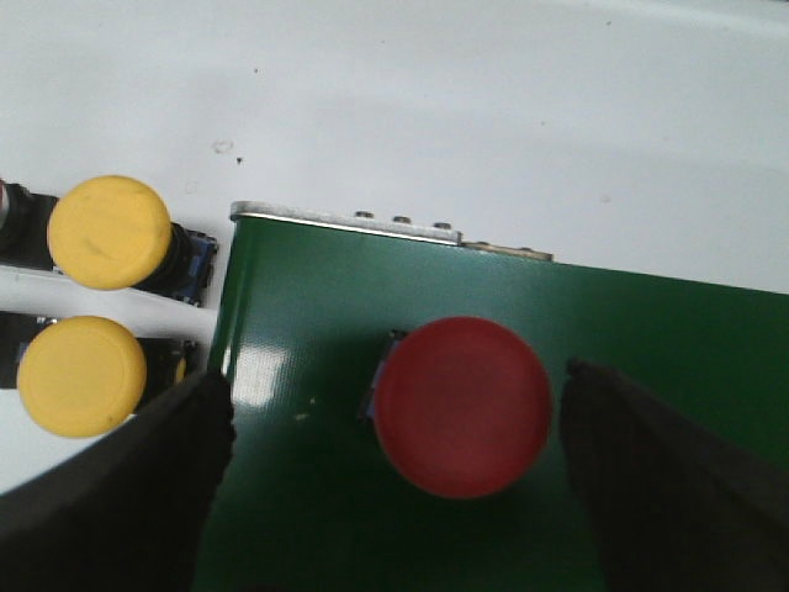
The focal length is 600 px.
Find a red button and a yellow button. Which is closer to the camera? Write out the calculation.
Red button: pixel (464, 389), depth: about 12.7 cm
Yellow button: pixel (80, 379), depth: about 18.8 cm
Depths: 12.7 < 18.8
Closer: red button
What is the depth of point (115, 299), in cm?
26.6
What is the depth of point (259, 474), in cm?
19.3
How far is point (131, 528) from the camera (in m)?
0.08
